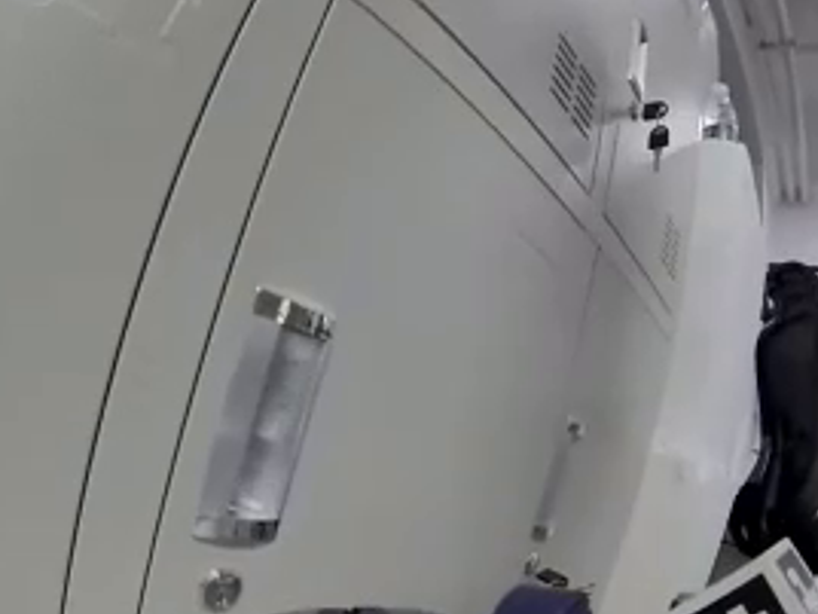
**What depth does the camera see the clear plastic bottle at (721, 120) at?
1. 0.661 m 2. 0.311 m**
1. 0.661 m

